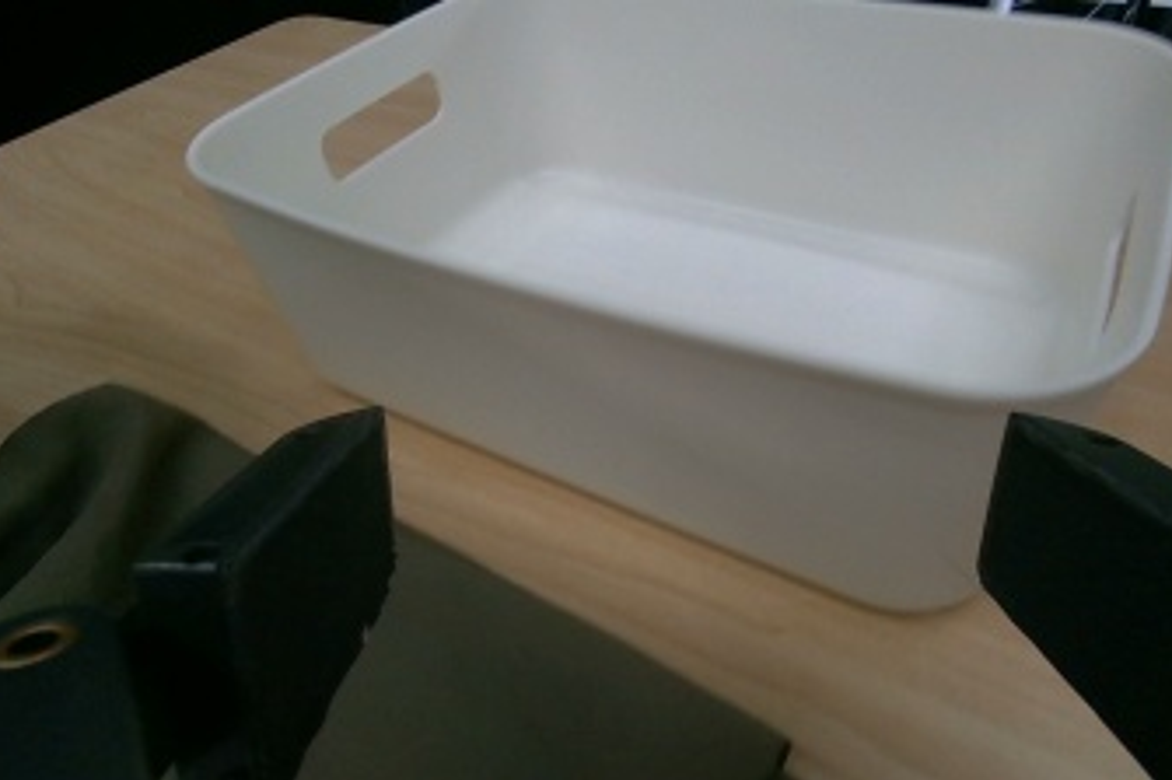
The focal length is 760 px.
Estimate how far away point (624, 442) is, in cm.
20.4
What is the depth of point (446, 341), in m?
0.21
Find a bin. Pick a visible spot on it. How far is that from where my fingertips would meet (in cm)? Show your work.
Where the fingertips would meet: pixel (671, 463), depth ≈ 11.2 cm
Bin: pixel (711, 264), depth ≈ 33.3 cm
Ahead = object depth − fingertip depth = 33.3 − 11.2 = 22.1 cm
Right of the fingertips ≈ 3.5 cm
Down from the fingertips ≈ -7.4 cm
Straight-line distance = √(ahead² + right² + down²) = √(22.1² + 3.5² + (-7.4)²) = 23.6 cm
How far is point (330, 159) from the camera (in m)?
0.44
